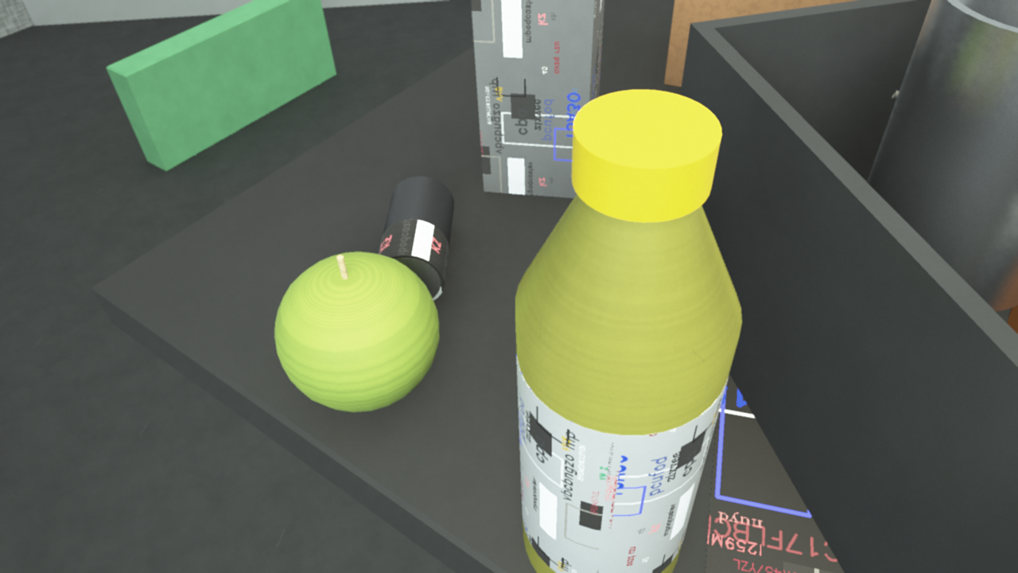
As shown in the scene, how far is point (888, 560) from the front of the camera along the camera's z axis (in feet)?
0.744

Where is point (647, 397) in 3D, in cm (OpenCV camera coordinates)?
(3.2, 2.5, 16.8)

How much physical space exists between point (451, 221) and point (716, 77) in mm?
149

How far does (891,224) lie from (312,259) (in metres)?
0.273

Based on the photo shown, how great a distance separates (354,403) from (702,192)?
179mm

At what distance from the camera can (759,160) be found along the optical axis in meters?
0.260

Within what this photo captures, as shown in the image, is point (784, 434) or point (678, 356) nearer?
point (678, 356)

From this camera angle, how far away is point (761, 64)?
1.008 feet

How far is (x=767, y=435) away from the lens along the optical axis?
11.54 inches

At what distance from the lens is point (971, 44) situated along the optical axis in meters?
0.209

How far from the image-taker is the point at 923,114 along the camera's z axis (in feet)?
0.758

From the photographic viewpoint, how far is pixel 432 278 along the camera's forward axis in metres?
0.341

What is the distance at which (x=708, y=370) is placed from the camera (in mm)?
169

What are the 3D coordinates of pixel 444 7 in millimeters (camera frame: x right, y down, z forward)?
(-220, -959, 2531)

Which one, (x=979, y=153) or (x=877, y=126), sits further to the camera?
(x=877, y=126)

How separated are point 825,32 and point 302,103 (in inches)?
77.57

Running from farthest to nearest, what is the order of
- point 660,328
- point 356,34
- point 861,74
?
point 356,34 > point 861,74 > point 660,328
